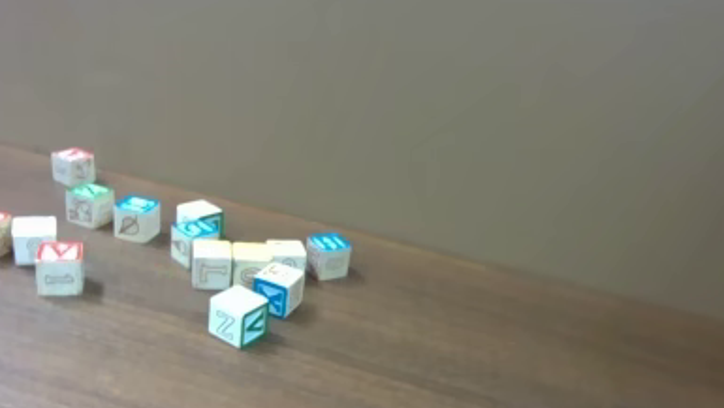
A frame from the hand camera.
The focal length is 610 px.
Input: The pale bird-marked cube at pixel x=237, y=313: how wide? Don't use digits.
Output: Four centimetres.
